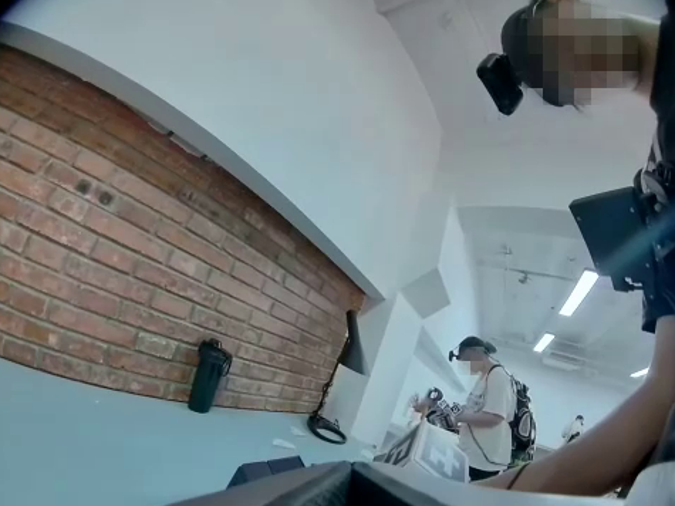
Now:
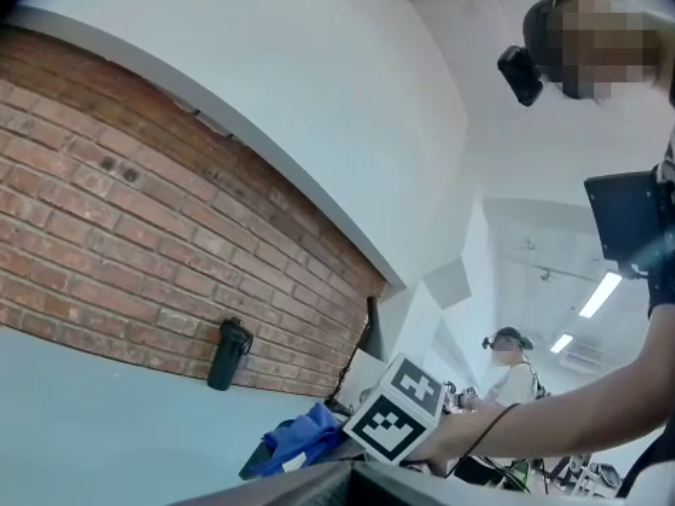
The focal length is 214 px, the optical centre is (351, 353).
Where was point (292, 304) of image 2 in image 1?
[270, 323]
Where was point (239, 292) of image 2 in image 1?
[216, 312]
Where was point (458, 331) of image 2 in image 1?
[439, 339]
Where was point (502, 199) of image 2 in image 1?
[476, 208]
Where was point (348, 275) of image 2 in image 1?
[327, 290]
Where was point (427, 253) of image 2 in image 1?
[404, 265]
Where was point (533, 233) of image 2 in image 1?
[509, 239]
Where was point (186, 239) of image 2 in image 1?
[162, 262]
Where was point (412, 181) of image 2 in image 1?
[387, 195]
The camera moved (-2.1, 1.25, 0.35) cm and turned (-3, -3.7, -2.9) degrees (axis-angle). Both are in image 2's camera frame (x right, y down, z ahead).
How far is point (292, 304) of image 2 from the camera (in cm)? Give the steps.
In image 1: (270, 323)
Lens distortion: small
With the camera's turn undone = (270, 323) rotated by (3, 3.7, 2.9) degrees = (287, 309)
Shift in x = 287 − 292 = -5 px, too small to triangulate
Depth ≈ 74.1 cm
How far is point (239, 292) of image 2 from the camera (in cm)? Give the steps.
In image 1: (216, 312)
Lens distortion: too large to triangulate
Depth ≈ 58.9 cm
